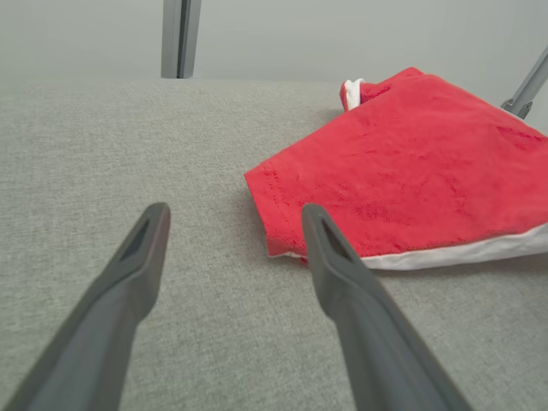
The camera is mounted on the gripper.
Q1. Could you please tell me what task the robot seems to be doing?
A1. Handling or folding cloth

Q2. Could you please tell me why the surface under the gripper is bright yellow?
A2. The surface is actually grey, not bright yellow.

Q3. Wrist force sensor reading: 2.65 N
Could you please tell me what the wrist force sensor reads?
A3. The wrist force sensor reads 2.65 N.

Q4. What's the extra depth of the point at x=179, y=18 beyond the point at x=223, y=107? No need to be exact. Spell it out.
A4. twenty-six centimetres

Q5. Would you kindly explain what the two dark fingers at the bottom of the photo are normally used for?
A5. They are normally used for gripping and holding objects.

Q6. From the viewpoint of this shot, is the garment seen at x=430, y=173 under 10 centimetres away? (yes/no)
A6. no

